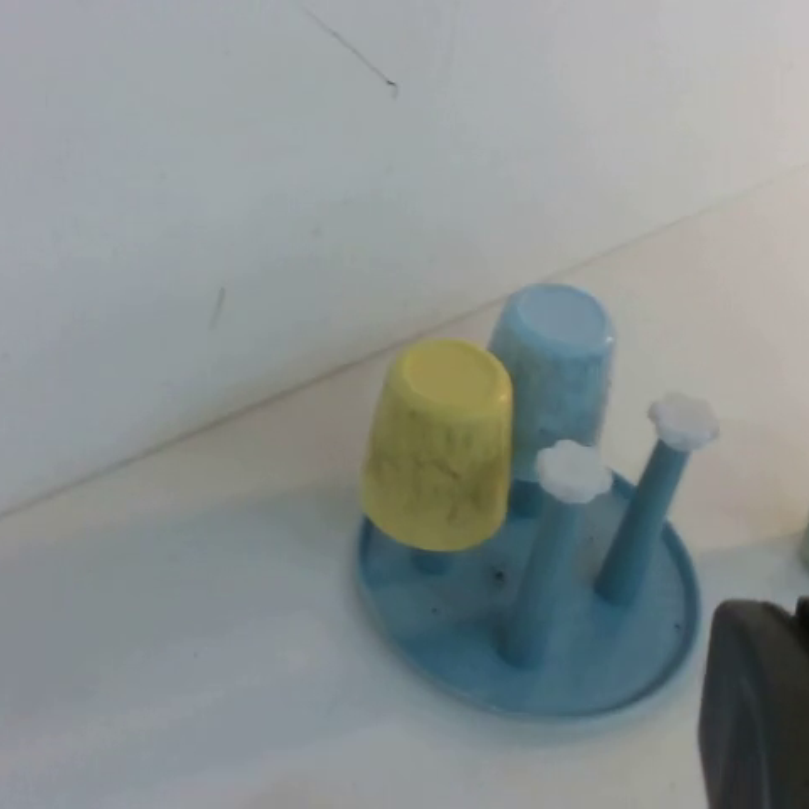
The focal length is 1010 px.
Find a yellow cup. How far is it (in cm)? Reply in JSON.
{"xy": [435, 472], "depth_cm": 46.5}
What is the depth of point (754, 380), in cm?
70.3
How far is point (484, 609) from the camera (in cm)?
54.7
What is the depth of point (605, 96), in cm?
67.7
